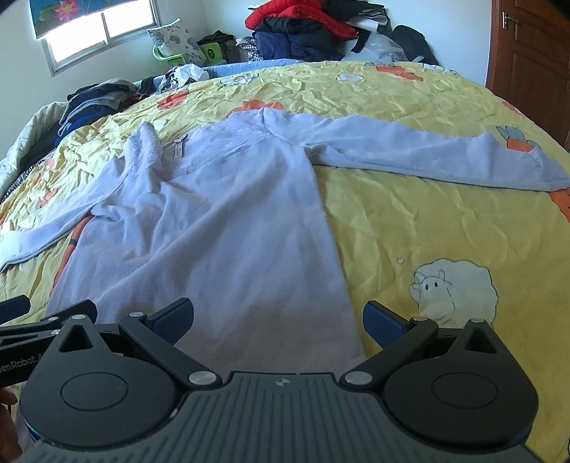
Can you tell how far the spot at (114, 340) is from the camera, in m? 0.073 meters
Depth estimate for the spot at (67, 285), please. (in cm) 20.6 centimeters
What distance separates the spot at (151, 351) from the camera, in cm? 6.4 centimeters
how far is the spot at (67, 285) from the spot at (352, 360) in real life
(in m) 0.273 meters
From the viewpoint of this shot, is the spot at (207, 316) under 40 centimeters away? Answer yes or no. Yes
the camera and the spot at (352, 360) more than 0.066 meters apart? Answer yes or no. Yes
